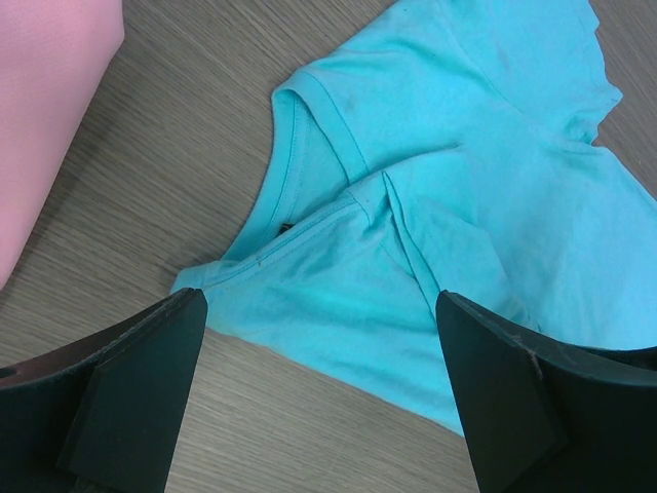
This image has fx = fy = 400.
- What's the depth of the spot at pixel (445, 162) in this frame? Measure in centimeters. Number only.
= 29
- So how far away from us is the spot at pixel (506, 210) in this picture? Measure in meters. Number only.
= 0.33
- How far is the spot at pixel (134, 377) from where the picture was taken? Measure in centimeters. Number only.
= 9
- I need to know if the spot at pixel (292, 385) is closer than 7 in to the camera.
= no
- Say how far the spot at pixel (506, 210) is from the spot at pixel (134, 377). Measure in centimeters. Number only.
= 31
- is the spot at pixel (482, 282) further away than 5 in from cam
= yes
